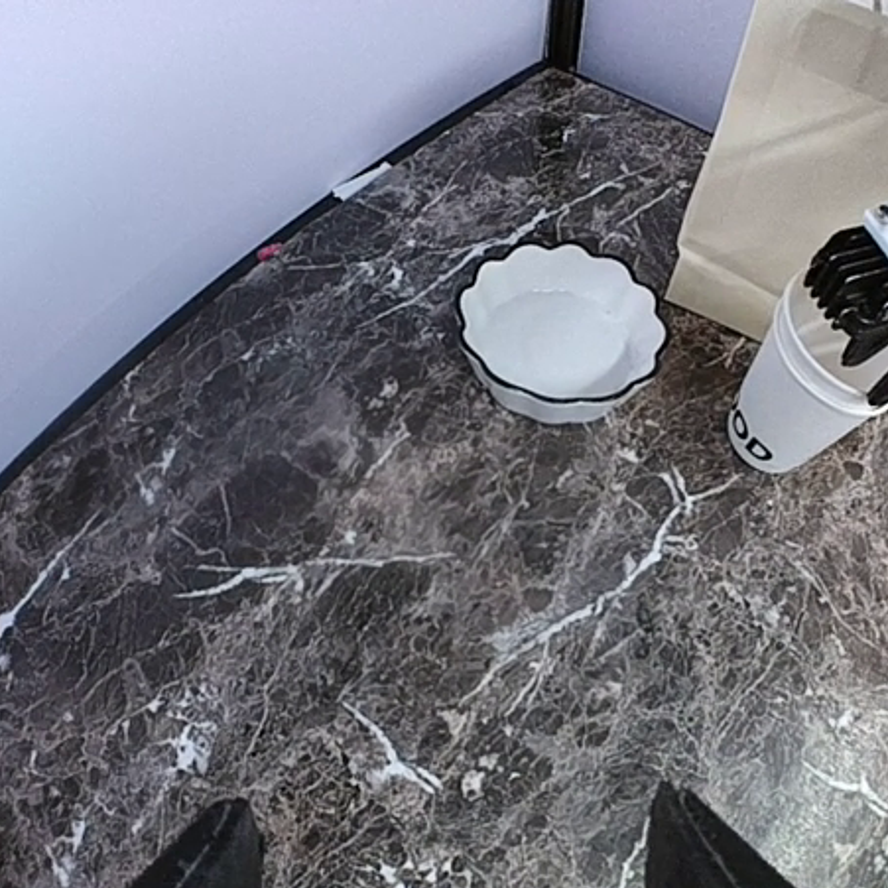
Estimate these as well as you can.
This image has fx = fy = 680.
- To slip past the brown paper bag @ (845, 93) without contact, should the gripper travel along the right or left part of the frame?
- Left
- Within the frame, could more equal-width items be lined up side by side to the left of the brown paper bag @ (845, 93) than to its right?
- Yes
